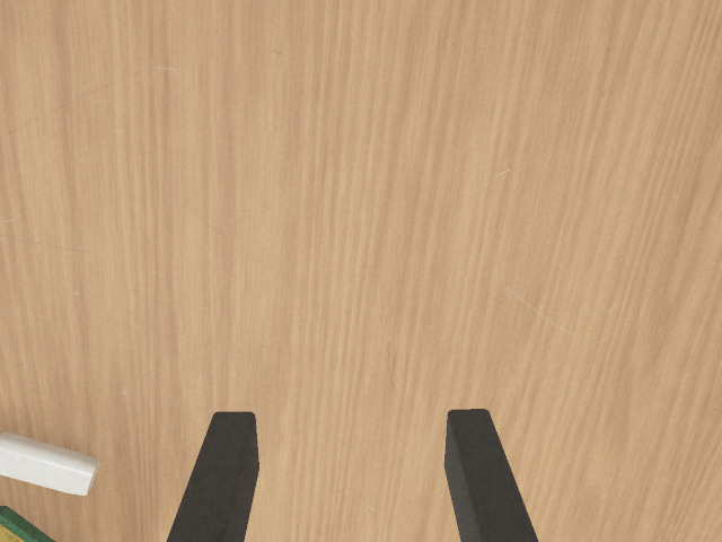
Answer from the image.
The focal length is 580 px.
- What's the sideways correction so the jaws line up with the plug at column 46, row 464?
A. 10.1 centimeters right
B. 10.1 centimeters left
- B.
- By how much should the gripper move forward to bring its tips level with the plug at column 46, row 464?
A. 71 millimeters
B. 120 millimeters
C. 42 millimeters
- A.
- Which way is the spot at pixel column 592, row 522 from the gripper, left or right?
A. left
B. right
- B.
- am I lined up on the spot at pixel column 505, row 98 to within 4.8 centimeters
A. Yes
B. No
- B.
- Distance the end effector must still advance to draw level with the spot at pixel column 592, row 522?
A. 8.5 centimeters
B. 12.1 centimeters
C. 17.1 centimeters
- A.
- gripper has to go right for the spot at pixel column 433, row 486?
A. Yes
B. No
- A.
